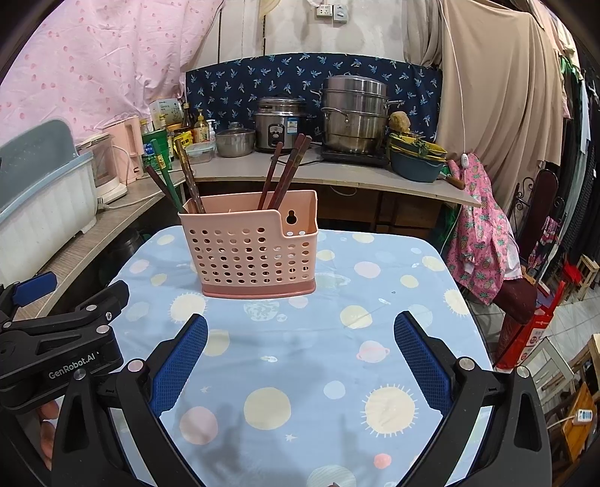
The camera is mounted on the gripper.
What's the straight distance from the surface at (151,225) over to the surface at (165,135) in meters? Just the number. 0.366
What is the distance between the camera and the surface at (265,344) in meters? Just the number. 0.282
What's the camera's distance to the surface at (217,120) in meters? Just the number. 1.161
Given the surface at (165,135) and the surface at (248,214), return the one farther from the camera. surface at (165,135)
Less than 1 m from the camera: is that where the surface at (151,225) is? Yes.
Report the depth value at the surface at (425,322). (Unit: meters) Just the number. 0.304
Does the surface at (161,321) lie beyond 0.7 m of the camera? No.
